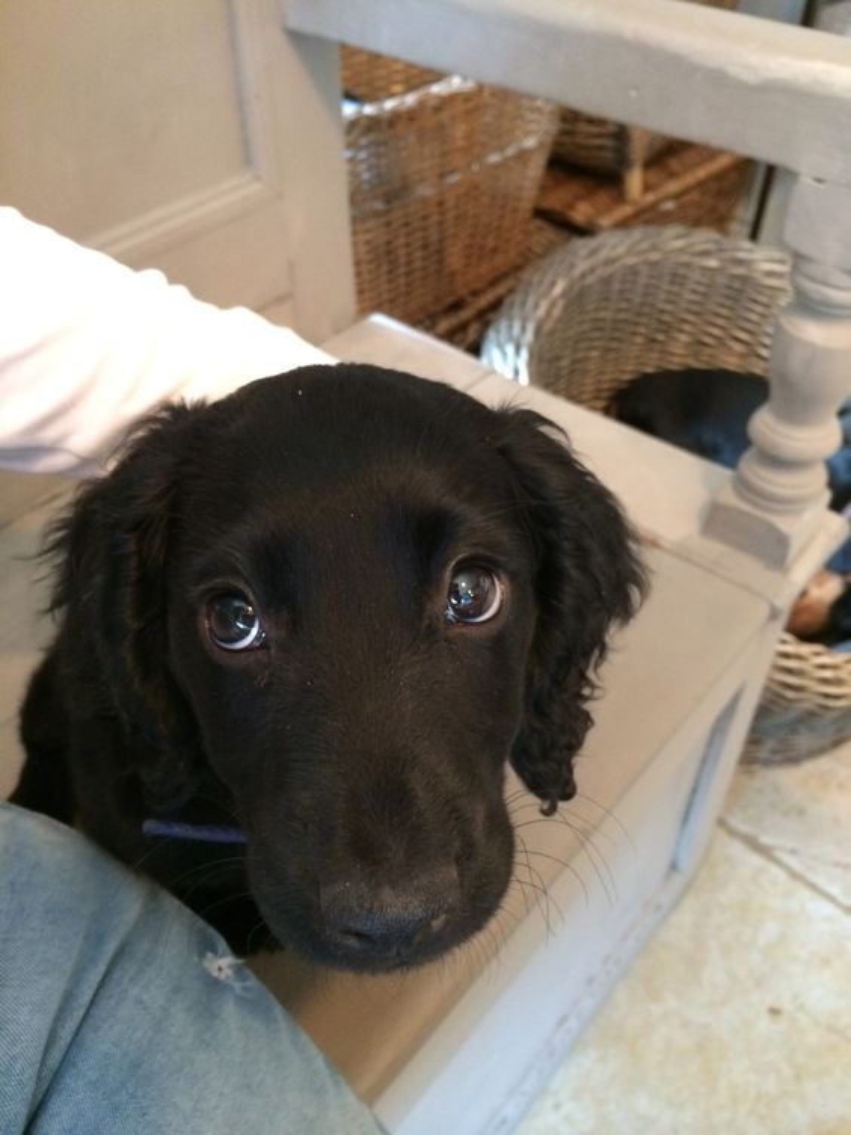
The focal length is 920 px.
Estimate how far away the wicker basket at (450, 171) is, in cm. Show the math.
Opposite edges: (435, 71), (435, 329)
Actual size ≈ 18.8 cm
Apparent size = 329 - 71 = 258 px
Depth = focal length · actual size / apparent size = 920 · 18.8 / 258 = 67.0 cm
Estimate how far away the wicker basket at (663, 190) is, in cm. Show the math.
Opposite edges: (539, 194), (749, 184)
Actual size ≈ 20.7 cm
Apparent size = √((749 - 539)² + (194 - 184)²) = 210 px
Depth = focal length · actual size / apparent size = 920 · 20.7 / 210 = 90.7 cm
